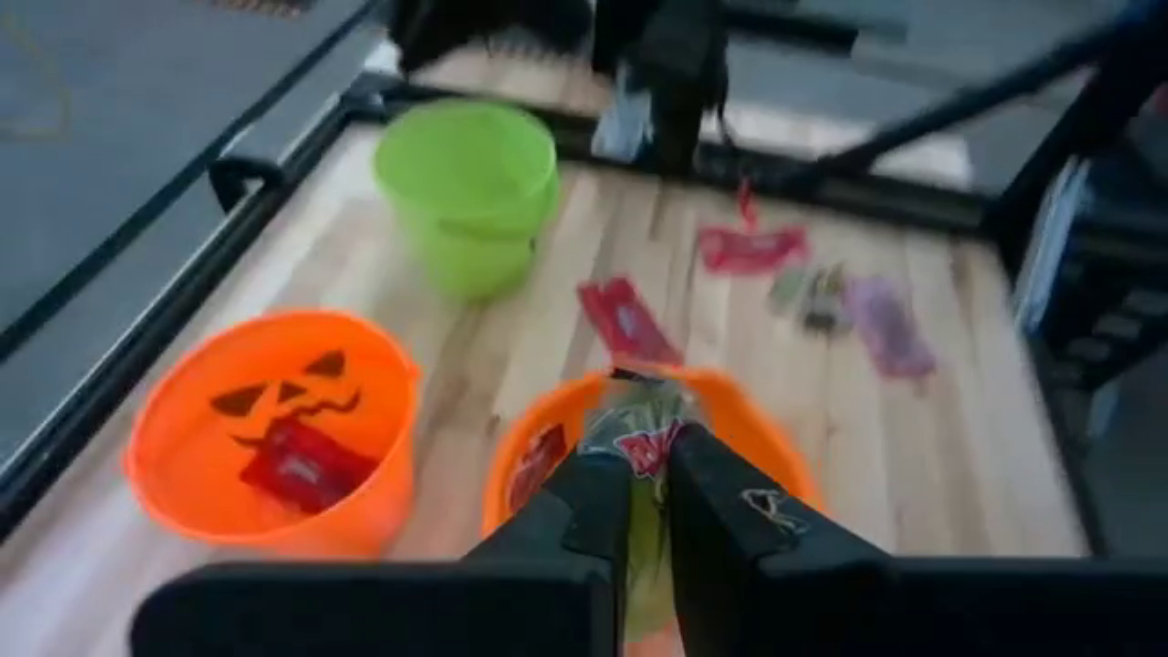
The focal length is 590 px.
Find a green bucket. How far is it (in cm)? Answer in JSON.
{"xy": [468, 192], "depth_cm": 57.2}
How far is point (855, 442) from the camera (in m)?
0.469
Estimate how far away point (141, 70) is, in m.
2.159
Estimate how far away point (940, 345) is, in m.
0.536
